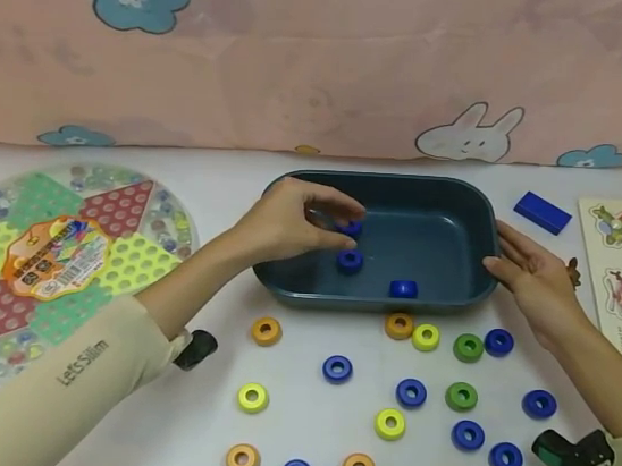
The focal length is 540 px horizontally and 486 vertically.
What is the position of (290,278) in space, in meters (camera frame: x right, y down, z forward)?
(-0.022, 0.055, 0.588)

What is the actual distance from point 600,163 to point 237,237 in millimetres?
481

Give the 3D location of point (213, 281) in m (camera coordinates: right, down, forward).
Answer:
(-0.074, 0.041, 0.424)

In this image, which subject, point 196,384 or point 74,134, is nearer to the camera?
point 196,384

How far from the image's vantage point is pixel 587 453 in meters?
0.407

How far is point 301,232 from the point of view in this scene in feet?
1.482

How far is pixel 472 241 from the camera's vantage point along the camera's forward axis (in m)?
0.592

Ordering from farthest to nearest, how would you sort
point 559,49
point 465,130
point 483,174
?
1. point 483,174
2. point 465,130
3. point 559,49

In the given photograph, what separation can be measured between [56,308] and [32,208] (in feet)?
0.486

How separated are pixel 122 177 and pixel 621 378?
1.866ft

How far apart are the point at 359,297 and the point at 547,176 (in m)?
0.305

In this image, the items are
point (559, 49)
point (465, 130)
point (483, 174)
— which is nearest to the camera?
point (559, 49)

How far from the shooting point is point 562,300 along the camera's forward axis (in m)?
0.444

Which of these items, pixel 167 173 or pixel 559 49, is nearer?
pixel 559 49

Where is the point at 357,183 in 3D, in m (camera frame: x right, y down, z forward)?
(0.056, -0.065, 0.632)

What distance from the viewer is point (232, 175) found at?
2.096 feet

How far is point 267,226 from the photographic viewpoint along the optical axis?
17.45 inches

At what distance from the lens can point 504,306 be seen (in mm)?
566

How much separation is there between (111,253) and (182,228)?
78 mm

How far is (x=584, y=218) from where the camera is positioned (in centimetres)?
61.7

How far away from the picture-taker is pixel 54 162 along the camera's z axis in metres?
0.673

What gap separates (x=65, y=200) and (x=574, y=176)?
613 mm

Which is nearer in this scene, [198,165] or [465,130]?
[465,130]
